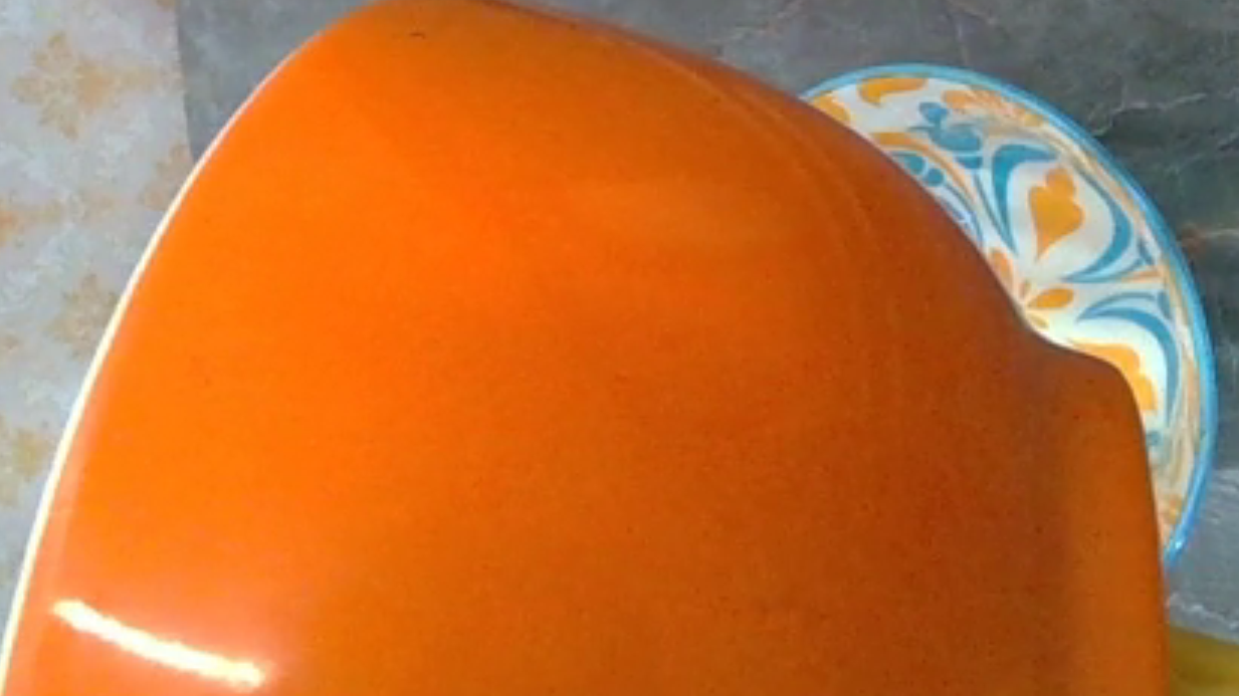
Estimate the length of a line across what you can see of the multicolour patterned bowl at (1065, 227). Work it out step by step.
Real size ≈ 8.6 cm
Edge pixels: (916, 68), (1210, 450)
Size in pixels = √((1210 − 916)² + (450 − 68)²) = 482 px
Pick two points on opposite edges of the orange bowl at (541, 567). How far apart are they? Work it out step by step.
Real size ≈ 6.7 cm
Edge pixels: (55, 474), (1144, 474)
Size in pixels = 1144 − 55 = 1089 px
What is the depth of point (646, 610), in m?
0.061
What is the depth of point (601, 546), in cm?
6.1
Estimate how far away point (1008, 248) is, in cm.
27.0
